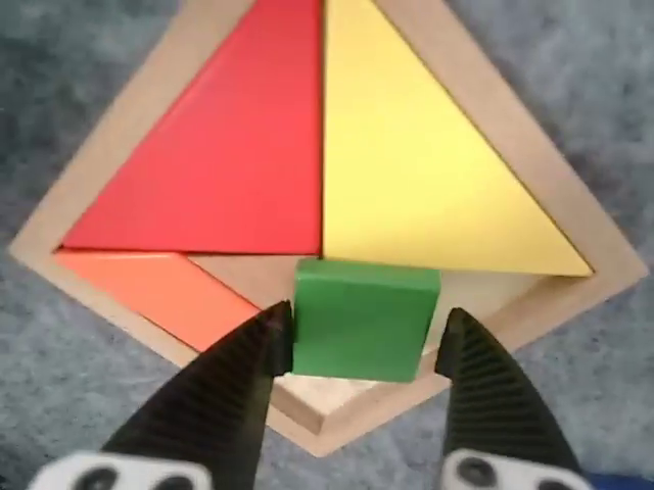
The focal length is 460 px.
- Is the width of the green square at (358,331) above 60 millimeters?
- No.
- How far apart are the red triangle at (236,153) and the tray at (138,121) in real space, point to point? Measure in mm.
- Roughly 24 millimeters.
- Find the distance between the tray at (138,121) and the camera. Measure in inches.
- Roughly 4.3 inches.
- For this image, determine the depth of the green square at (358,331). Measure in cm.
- Roughly 12.6 centimeters.
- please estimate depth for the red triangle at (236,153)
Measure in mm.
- Roughly 110 millimeters.
